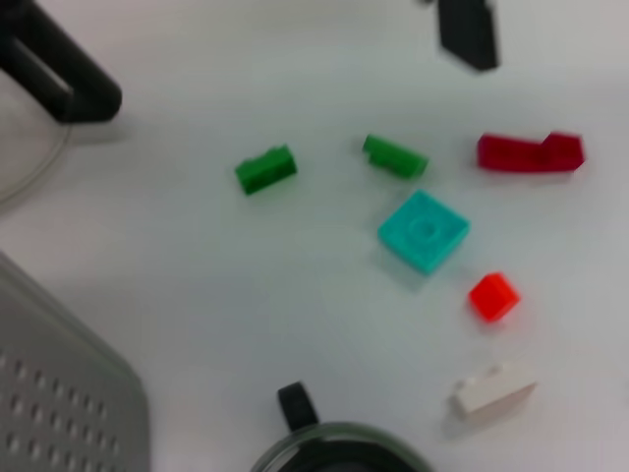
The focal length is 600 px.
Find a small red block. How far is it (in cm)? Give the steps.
Position in the image: (494, 297)
Edges: (478, 312), (508, 282)
Apparent size = √((508 - 478)² + (312 - 282)²) = 42 px
Actual size ≈ 1.9 cm
Depth = focal length × actual size / apparent size = 600 × 1.9 / 42 = 27.1 cm
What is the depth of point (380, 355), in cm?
27.1
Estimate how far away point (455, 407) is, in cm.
25.5
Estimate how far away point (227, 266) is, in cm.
30.6
